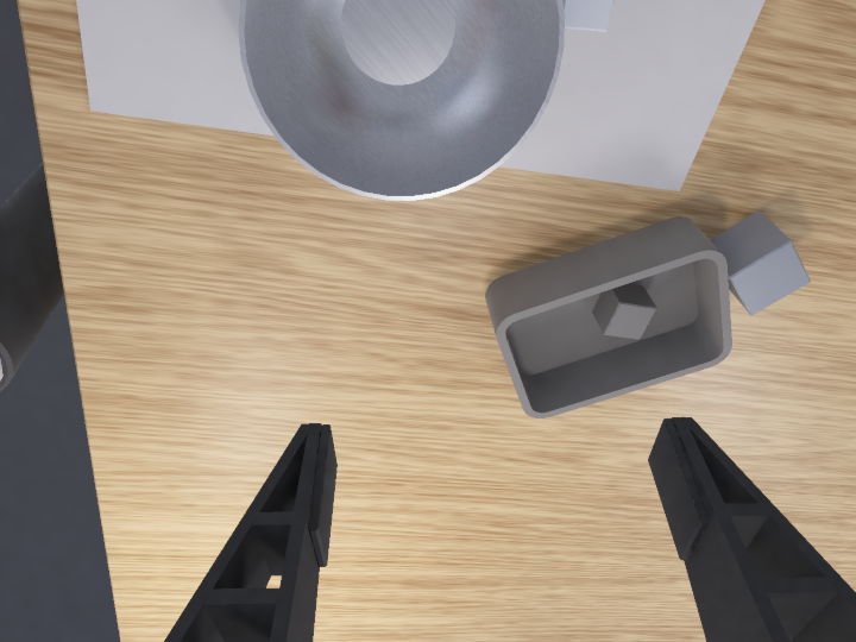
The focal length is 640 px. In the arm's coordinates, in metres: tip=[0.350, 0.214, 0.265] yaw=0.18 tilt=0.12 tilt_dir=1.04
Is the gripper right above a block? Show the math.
Block: pixel (624, 310)
Where the gripper would land: (399, 37)
Offset right in the picture ≈ 0.174 m
Offset up in the picture ≈ -0.209 m
Picture right, in the arm's axes = (cos(yaw), sin(yaw)) = (cos(0.18), sin(0.18)) = (0.984, 0.179)
Picture up, in the arm's axes = (-sin(yaw), cos(yaw)) = (-0.179, 0.984)
Move = offset right × picture right + offset up × picture up = 0.174 × (0.984, 0.179) + (-0.209) × (-0.179, 0.984) = (0.209, -0.175) m
Goal = tip + move = (0.350, 0.214) + (0.209, -0.175) = (0.559, 0.039) m
Length of the move = √(0.209² + (-0.175)²) = 0.273 m
Lined up (within 0.02 m)? 0.273 ≥ 0.02, so no
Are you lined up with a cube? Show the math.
Cube: pixel (760, 262)
Where the gripper would land: (399, 37)
Offset right in the picture ≈ 0.268 m
Offset up in the picture ≈ -0.160 m
Picture right, in the arm's axes = (cos(yaw), sin(yaw)) = (cos(0.18), sin(0.18)) = (0.984, 0.179)
Picture up, in the arm's axes = (-sin(yaw), cos(yaw)) = (-0.179, 0.984)
Move = offset right × picture right + offset up × picture up = 0.268 × (0.984, 0.179) + (-0.160) × (-0.179, 0.984) = (0.292, -0.109) m
Goal = tip + move = (0.350, 0.214) + (0.292, -0.109) = (0.642, 0.105) m
Length of the move = √(0.292² + (-0.109)²) = 0.312 m
Lined up (within 0.02 m)? 0.312 ≥ 0.02, so no
